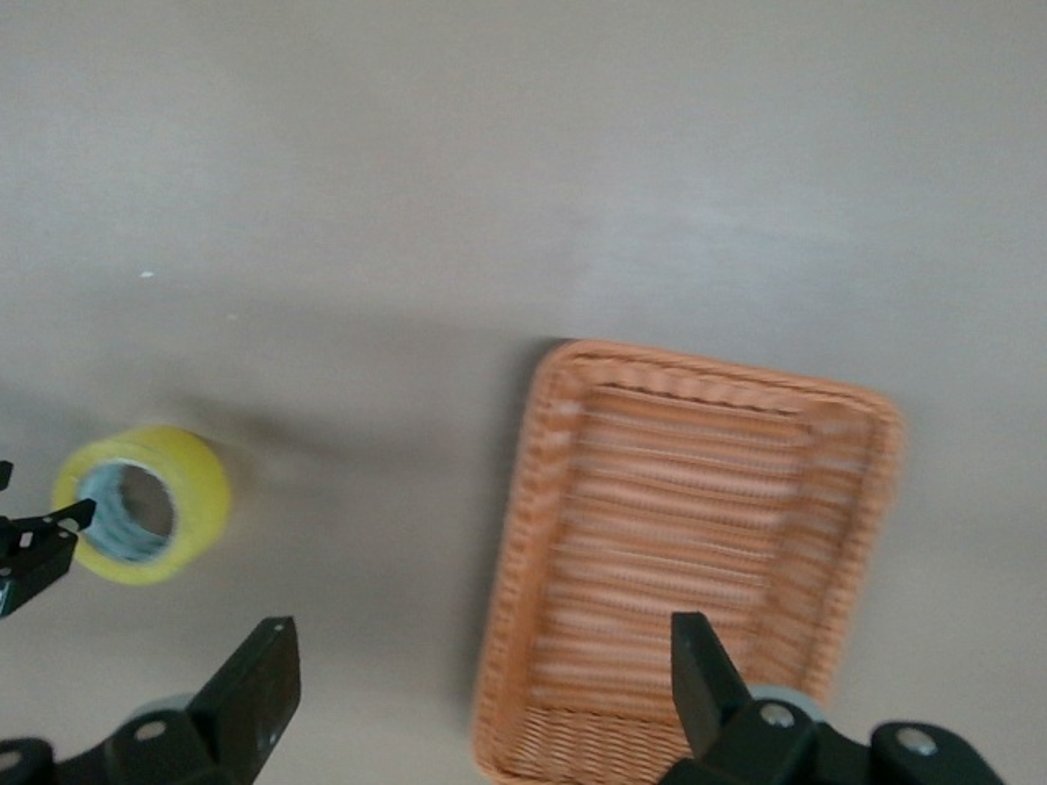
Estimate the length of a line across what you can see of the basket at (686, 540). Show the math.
Real size ≈ 24.6 cm
Opposite edges: (500, 552), (850, 615)
Size in the image = √((850 - 500)² + (615 - 552)²) = 356 px
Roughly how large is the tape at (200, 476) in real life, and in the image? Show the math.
Real size ≈ 11.0 cm
Opposite edges: (117, 433), (175, 572)
Size in the image = √((175 - 117)² + (572 - 433)²) = 151 px
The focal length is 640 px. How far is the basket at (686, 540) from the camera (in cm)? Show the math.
Distance = focal length · real size / size in the image = 640 · 24.6 / 356 = 44.2 cm
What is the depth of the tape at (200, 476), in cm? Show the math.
Distance = focal length · real size / size in the image = 640 · 11.0 / 151 = 46.6 cm
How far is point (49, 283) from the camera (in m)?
0.466
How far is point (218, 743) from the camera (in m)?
0.112
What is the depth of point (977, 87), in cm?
42.7
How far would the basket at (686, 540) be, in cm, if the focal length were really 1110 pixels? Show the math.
Distance = focal length · real size / size in the image = 1110 · 24.6 / 356 = 76.7 cm
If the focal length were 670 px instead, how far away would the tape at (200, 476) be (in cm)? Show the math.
Distance = focal length · real size / size in the image = 670 · 11.0 / 151 = 48.8 cm
